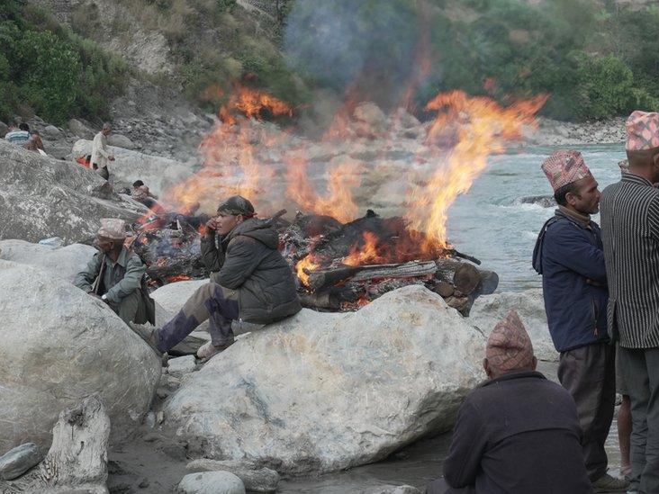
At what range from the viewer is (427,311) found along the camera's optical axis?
597 centimetres

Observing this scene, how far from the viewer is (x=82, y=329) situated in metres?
5.14

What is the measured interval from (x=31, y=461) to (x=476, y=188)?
25.0m

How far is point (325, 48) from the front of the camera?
2583cm

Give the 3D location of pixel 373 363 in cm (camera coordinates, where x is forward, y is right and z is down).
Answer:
(572, 28, 76)

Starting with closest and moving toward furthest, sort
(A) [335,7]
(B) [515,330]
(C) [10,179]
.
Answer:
(B) [515,330]
(C) [10,179]
(A) [335,7]

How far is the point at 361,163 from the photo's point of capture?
750 inches

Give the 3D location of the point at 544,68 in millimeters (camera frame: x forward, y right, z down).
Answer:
(38040, 9314, -7732)

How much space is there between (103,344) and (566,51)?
3967 cm

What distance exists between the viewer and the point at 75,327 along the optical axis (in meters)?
5.13

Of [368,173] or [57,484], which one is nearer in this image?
[57,484]

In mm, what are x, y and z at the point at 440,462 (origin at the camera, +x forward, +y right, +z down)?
(5470, 693, 1346)

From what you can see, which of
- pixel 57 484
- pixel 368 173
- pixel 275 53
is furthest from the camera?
pixel 275 53

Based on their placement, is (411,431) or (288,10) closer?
(411,431)

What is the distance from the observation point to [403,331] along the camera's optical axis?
585 cm

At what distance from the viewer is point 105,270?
22.8 ft

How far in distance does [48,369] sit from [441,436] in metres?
2.59

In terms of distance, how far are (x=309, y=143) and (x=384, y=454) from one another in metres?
17.8

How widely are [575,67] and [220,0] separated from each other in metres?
18.4

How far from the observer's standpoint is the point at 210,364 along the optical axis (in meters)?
6.12

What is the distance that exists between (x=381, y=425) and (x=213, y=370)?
127cm

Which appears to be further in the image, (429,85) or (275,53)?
(275,53)

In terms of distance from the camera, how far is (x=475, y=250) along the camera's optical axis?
57.8 ft
